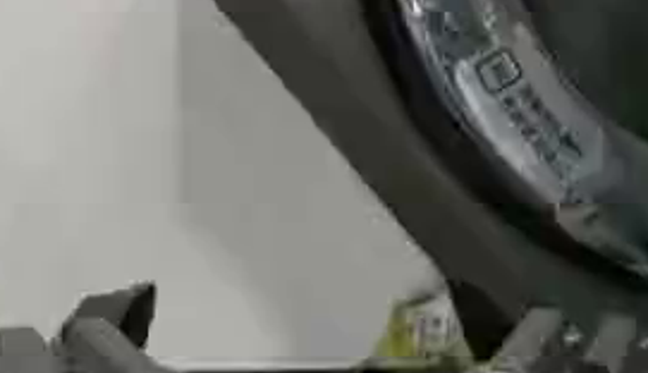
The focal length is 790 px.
Q1. In three-dimensional space, how far apart are point x=3, y=144 and point x=594, y=170? Answer in a sentence.
A1. The distance separating point x=3, y=144 and point x=594, y=170 is roughly 1.02 m.

Q2. Which lies at the greater depth: point x=3, y=144 or point x=555, y=166? Answer in a sentence.
A2. Of the two, point x=3, y=144 and point x=555, y=166, the farther is point x=3, y=144.

Q3. For this photo, is point x=594, y=170 or point x=92, y=120 closer to the camera? Answer in a sentence.
A3. Weighing point x=594, y=170 against point x=92, y=120 for camera distance, the nearer is point x=594, y=170.

Q4. Please tell me the depth of point x=87, y=199 as seen from the camera. Answer in a sentence.
A4. In this image, the depth of point x=87, y=199 is roughly 1.27 m.

Q5. Depth to point x=209, y=216, please. Answer in a sentence.
A5. Judging by eye, point x=209, y=216 is 1.27 m from the camera.

Q6. Estimate the distance between the camera and point x=598, y=257. Answer in a sentence.
A6. Judging by eye, point x=598, y=257 is 0.56 m from the camera.

